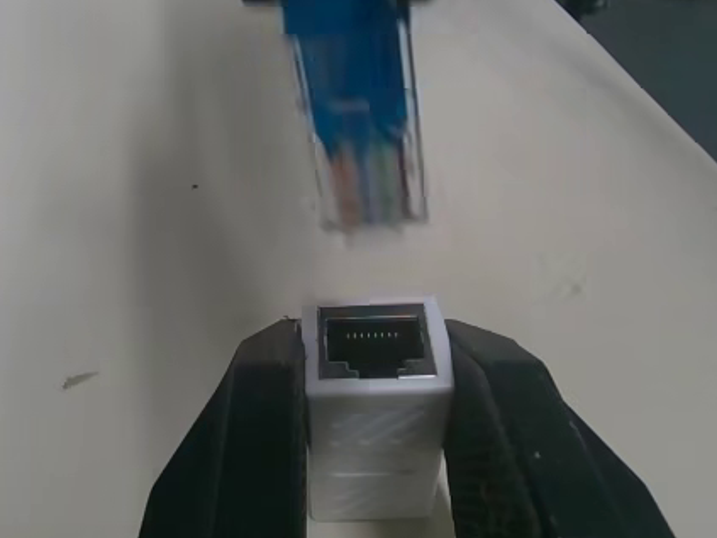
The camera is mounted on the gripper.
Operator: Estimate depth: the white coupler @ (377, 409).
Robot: 0.086m
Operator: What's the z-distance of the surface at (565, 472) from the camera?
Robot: 0.065m
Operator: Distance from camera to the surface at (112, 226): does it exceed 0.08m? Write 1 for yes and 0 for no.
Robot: 1
